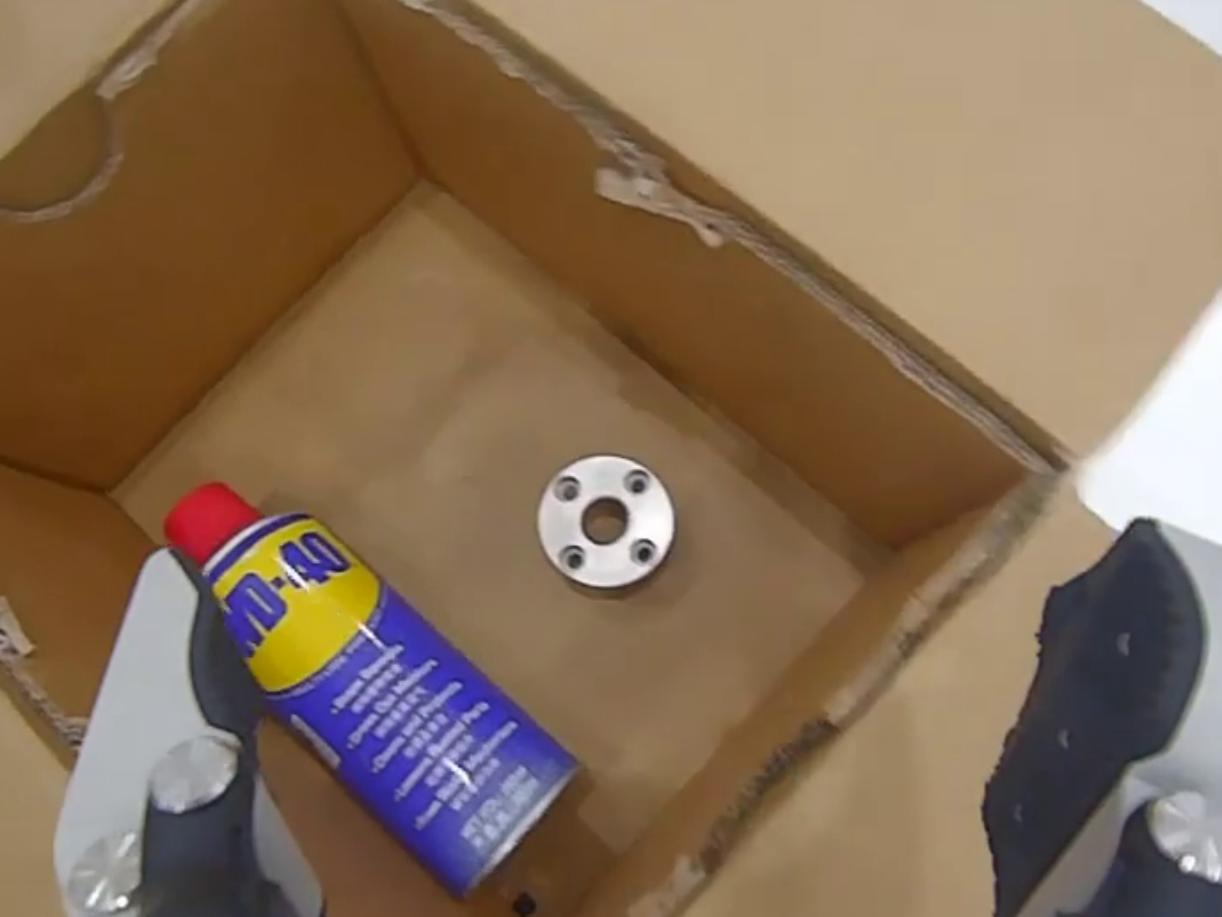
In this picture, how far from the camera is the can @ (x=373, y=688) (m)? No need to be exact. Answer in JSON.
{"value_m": 0.31}
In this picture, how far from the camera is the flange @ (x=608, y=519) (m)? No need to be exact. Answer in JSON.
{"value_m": 0.37}
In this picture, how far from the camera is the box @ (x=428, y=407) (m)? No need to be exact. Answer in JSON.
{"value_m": 0.40}
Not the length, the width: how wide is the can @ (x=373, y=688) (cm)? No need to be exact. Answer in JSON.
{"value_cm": 6}
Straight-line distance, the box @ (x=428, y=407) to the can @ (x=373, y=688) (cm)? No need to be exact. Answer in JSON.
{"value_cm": 14}
